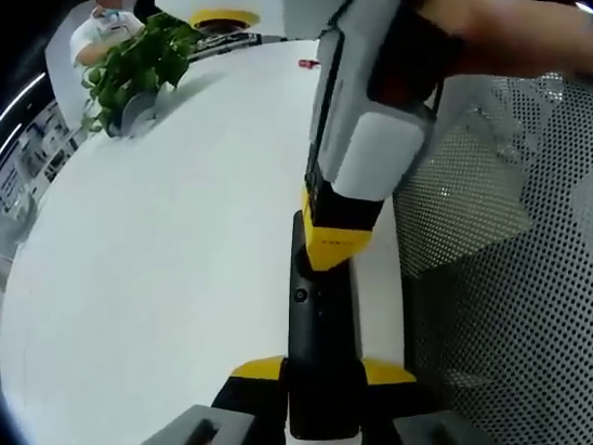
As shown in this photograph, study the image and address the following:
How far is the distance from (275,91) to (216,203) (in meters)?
0.30

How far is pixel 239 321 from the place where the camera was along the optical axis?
140 mm

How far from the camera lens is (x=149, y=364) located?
0.401 feet

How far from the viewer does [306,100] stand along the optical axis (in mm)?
345

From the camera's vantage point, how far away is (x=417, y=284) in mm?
138

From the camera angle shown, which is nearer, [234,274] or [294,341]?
[294,341]

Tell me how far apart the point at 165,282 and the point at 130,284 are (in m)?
0.05

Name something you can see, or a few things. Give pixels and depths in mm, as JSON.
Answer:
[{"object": "table", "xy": [161, 248], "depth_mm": 187}, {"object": "remote", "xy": [318, 335], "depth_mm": 105}]

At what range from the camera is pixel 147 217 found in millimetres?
218

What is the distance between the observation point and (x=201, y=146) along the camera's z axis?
11.37 inches

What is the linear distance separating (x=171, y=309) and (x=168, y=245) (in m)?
0.06

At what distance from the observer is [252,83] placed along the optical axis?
455mm

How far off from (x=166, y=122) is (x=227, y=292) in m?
0.42

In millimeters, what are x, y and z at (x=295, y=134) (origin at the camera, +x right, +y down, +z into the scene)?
(-3, -109, 271)

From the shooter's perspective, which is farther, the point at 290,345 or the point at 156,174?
the point at 156,174

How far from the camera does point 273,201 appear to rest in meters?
0.20

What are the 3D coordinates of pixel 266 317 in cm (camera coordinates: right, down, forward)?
(-2.1, 6.1, 14.0)

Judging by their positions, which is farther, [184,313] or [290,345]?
[184,313]
